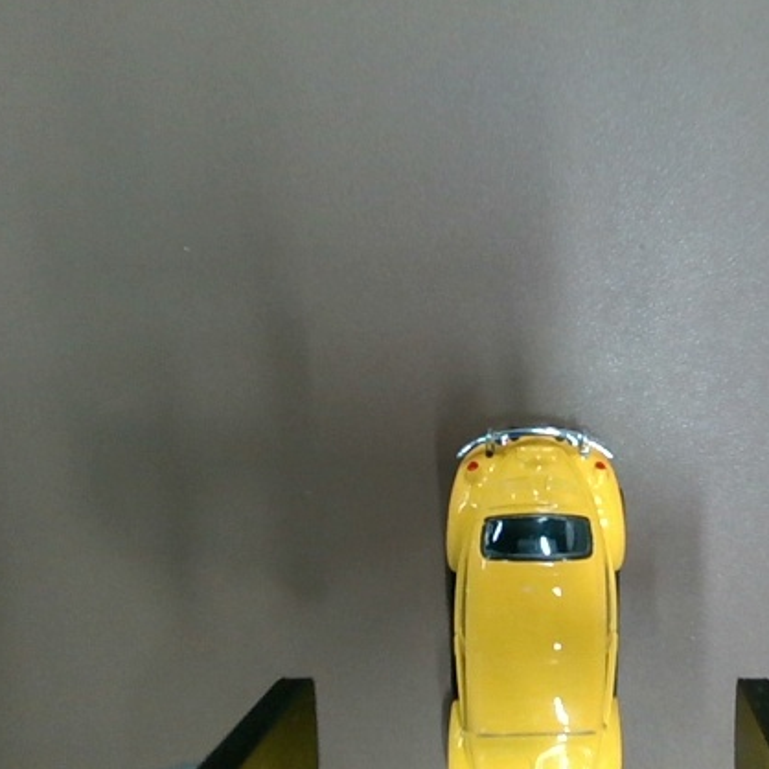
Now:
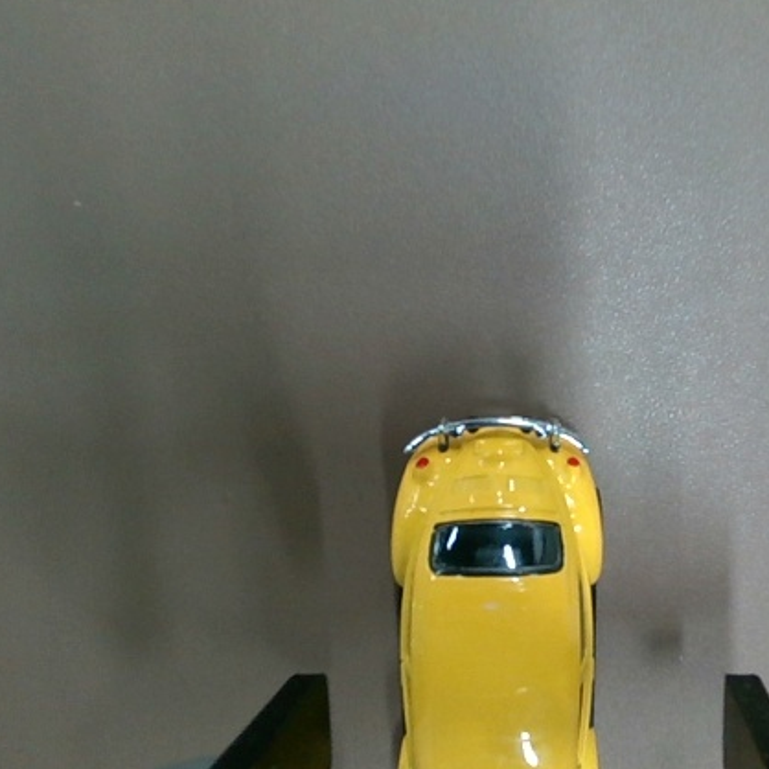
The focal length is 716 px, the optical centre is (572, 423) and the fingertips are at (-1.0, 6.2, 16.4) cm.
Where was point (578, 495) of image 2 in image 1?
[604, 494]
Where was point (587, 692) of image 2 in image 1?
[612, 664]
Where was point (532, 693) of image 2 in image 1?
[564, 663]
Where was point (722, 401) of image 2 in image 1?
[728, 414]
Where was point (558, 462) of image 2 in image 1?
[587, 466]
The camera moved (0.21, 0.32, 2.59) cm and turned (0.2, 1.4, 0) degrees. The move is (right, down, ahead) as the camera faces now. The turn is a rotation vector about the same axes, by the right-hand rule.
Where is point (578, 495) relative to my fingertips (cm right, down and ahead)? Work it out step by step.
In image 1: (604, 494)
Lens distortion: small
With the camera's turn undone = (604, 494) rotated by (-0.2, -1.4, 0) degrees = (586, 496)
Disparity in x = 586 - 578 = 8 px, too small to triangulate
Estimated depth ~ 14.8 cm
Right of the camera = (x - centre x) * depth / focal length = (578 - 572) * 14.8 / 716 = 0.1 cm
Down from the camera = (y - centre y) * depth / focal length = (495 - 423) * 14.8 / 716 = 1.5 cm
Offset = (right, down, depth) - fingertips = (0.1, 1.5, 14.8) - (-1.0, 6.2, 16.4) = (1.1, -4.7, -1.6) cm
Between the fingers? no
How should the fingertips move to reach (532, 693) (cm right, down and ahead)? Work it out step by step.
In image 1: (564, 663)
Lens distortion: small
With the camera's turn undone = (564, 663) rotated by (-0.2, -1.4, 0) degrees = (546, 666)
Disparity in y = 666 - 693 = -27 px
Pixels from centre = 666 - 423 = 243 px
Depth = (focal length * move down - pixels from centre * move ahead) / disparity = (716 * 0.32 - 243 * 2.59) / (-27) = (229.12 - 629.37) / (-27) = -400.25 / (-27) = 14.8 cm
Right of the camera = (x - centre x) * depth / focal length = (532 - 572) * 14.8 / 716 = -0.8 cm
Down from the camera = (y - centre y) * depth / focal length = (693 - 423) * 14.8 / 716 = 5.6 cm
Offset = (right, down, depth) - fingertips = (-0.8, 5.6, 14.8) - (-1.0, 6.2, 16.4) = (0.2, -0.6, -1.6) cm
Between the fingers? yes
